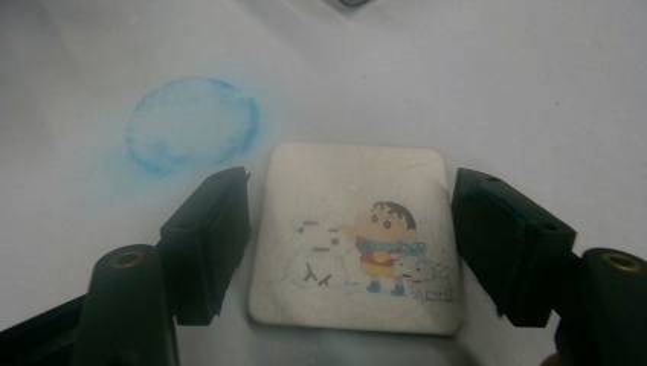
estimated width of the small printed card:
5 centimetres
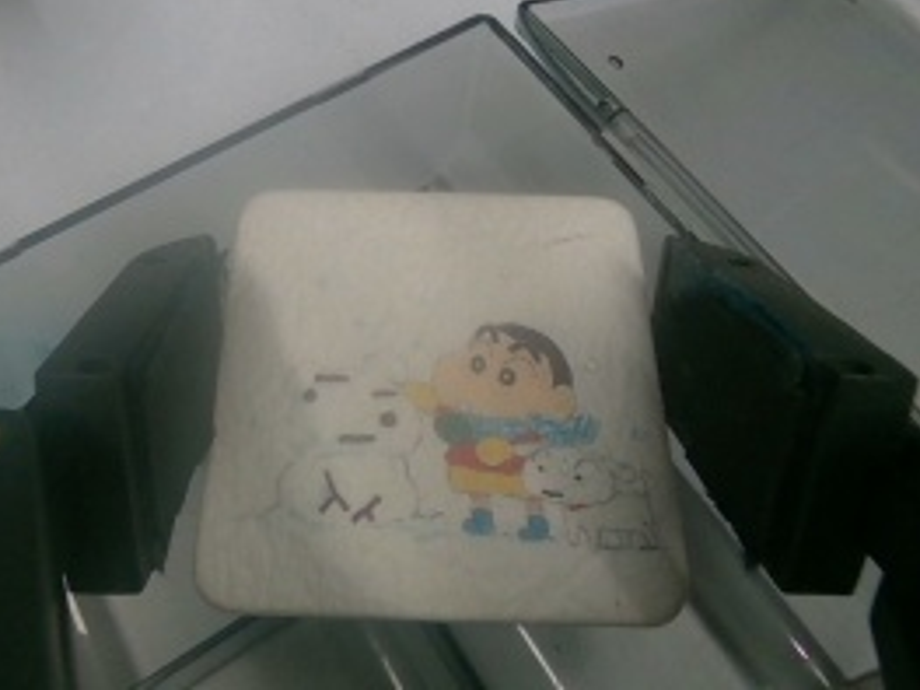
estimated width of the square cartoon card:
5 centimetres
